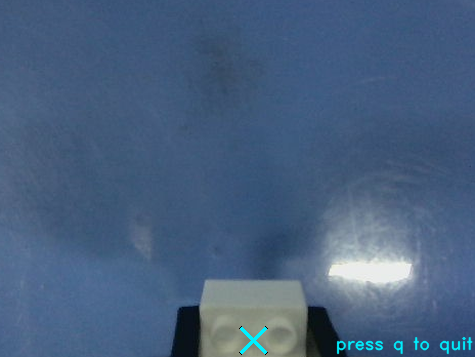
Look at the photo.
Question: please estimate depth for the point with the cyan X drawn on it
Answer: Approximately 0.139 meters.

